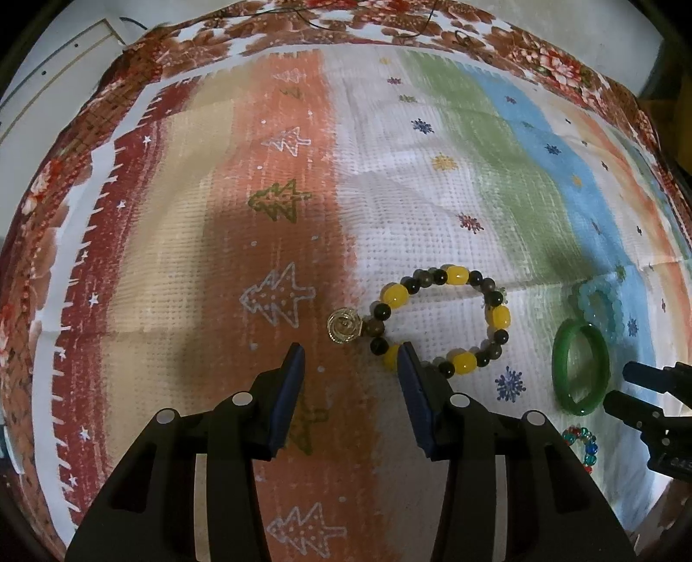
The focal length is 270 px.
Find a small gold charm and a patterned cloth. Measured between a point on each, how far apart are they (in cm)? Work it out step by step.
Small gold charm: pixel (344, 324), depth ~ 14.5 cm
Patterned cloth: pixel (246, 178), depth ~ 17.9 cm
Difference across the image ~ 12.7 cm
Depth difference = 17.9 - 14.5 = 3.4 cm
Total distance = sqrt(difference across the image**2 + depth difference**2) = sqrt(12.7**2 + 3.4**2) = 13.1 cm
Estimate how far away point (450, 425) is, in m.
0.070
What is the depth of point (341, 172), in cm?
18.6
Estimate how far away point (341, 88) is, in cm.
23.9
